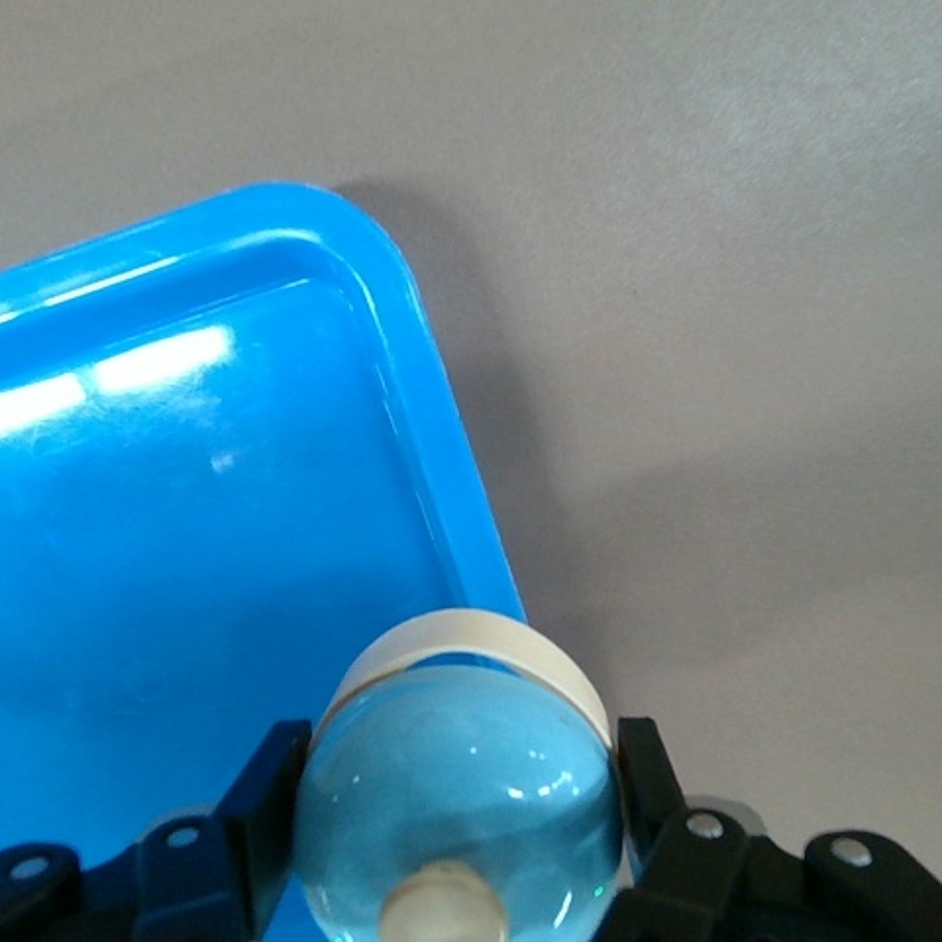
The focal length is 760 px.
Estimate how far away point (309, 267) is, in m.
0.214
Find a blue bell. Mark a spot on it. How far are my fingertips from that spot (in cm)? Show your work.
Where the fingertips would meet: at (462, 750), depth ≈ 16.4 cm
Blue bell: at (462, 787), depth ≈ 12.3 cm
Forward = object depth - fingertip depth = 12.3 - 16.4 = -4.1 cm
Right of the fingertips ≈ 0.3 cm
Down from the fingertips ≈ -0.9 cm
Total distance = sqrt(forward^2 + right^2 + down^2) = sqrt((-4.1)^2 + 0.3^2 + (-0.9)^2) = 4.2 cm
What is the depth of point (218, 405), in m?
0.236
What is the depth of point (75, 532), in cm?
24.9
